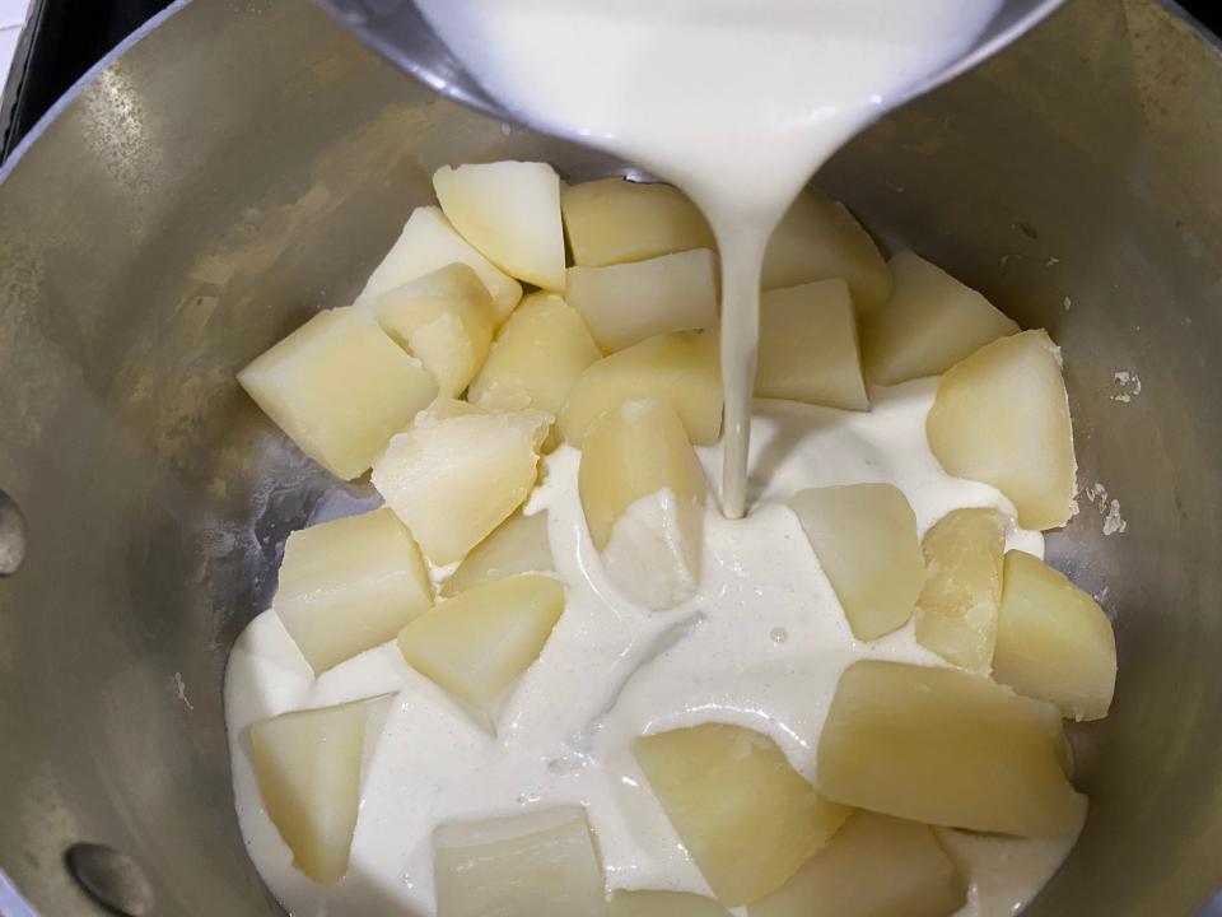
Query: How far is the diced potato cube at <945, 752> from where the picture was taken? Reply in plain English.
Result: It's about 12.0 inches away.
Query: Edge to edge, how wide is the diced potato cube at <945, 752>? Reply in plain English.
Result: Something like 1.1 inches.
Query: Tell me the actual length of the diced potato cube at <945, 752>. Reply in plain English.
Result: Approximately 1.9 inches.
